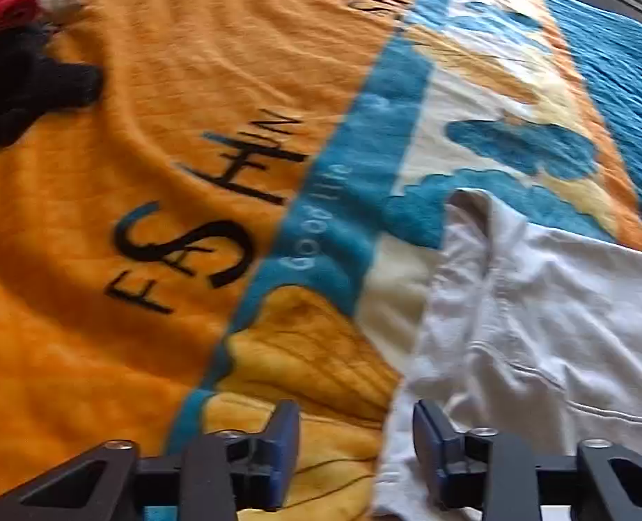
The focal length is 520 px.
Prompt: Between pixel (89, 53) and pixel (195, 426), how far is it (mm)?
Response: They're about 420 millimeters apart.

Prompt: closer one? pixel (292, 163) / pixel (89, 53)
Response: Pretty sure it's pixel (292, 163).

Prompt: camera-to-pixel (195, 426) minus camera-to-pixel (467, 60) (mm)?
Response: Something like -408 millimeters.

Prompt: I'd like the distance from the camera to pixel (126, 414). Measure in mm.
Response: Roughly 208 millimeters.

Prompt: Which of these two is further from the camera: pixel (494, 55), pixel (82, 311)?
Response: Pixel (494, 55) is farther.

